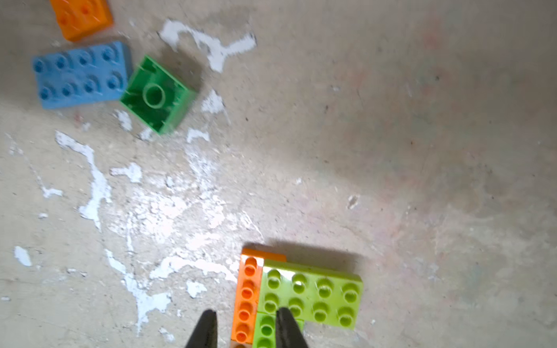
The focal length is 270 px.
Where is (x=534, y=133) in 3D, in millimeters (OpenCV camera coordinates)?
(152, -23, 182)

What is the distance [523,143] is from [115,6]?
0.27 m

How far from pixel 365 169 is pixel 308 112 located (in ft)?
0.17

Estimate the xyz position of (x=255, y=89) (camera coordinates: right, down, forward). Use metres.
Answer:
(-0.016, -0.051, 0.173)

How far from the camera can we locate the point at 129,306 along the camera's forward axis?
0.20 meters

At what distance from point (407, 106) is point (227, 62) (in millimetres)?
116

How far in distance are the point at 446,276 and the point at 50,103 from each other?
0.945 feet

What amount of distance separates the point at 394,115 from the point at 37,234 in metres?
0.27

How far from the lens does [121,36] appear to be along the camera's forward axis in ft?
0.54

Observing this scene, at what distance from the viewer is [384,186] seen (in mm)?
186

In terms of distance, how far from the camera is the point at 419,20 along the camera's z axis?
0.554 feet

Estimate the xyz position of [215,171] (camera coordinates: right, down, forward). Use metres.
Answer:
(-0.044, -0.002, 0.181)

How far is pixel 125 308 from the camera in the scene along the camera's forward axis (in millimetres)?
198

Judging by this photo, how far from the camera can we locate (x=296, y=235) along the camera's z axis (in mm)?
191

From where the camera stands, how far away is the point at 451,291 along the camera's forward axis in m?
0.20

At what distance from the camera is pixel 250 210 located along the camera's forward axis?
18.7 centimetres

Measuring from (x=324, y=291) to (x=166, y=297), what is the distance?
0.12 metres

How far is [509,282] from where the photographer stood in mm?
199

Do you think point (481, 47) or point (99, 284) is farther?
point (99, 284)

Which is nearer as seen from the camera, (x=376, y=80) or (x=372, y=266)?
(x=376, y=80)
